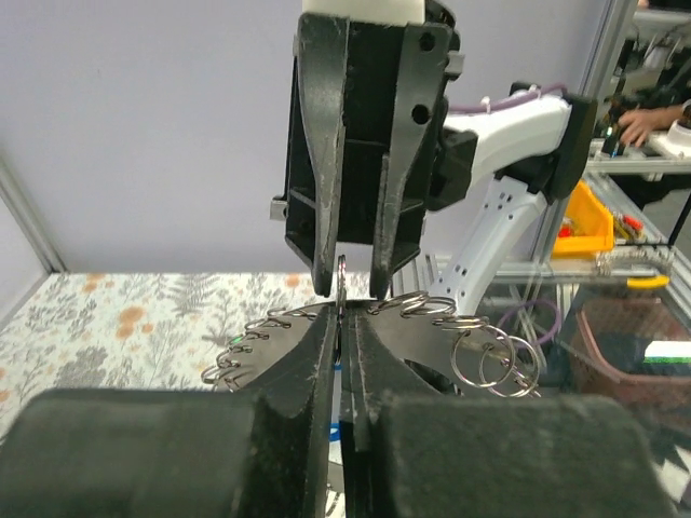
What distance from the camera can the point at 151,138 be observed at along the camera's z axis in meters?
0.734

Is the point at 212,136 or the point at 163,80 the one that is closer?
the point at 163,80

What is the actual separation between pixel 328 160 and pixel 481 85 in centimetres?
59.8

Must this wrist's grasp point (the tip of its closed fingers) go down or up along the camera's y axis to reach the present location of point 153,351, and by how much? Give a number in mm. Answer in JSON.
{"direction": "down", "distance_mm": 126}

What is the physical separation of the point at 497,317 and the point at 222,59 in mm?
630

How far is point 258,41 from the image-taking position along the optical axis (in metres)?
0.634

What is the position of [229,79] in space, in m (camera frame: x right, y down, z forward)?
(-0.191, -0.298, 0.670)

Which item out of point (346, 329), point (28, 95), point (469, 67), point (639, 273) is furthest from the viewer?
point (639, 273)

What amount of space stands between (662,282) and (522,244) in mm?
264

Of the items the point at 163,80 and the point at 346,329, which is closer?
the point at 346,329

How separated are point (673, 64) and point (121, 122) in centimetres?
105.1

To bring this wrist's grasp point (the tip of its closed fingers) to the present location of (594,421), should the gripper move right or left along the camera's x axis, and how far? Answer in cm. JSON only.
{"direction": "right", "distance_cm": 2.3}

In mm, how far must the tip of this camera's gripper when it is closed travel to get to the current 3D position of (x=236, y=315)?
644

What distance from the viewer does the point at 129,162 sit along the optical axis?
0.763 metres

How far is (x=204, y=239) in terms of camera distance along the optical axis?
865mm

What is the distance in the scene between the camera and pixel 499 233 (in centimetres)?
50.2

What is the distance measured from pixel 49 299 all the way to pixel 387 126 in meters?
0.872

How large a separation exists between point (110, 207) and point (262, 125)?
1.194 feet

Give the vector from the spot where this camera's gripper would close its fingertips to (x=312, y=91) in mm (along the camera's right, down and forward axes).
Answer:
(-11, -89, 20)

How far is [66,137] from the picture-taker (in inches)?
28.98

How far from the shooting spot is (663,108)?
43.19 inches

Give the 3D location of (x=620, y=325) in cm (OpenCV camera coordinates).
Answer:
(54.1, 12.1, 82.5)

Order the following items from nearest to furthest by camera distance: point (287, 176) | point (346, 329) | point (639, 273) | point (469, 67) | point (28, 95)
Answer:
point (346, 329) → point (287, 176) → point (469, 67) → point (28, 95) → point (639, 273)

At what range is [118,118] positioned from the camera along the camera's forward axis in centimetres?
71.2

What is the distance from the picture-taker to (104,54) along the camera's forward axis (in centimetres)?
65.0

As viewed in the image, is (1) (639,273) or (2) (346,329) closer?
(2) (346,329)

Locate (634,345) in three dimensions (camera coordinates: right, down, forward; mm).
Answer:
(528, 150, 766)
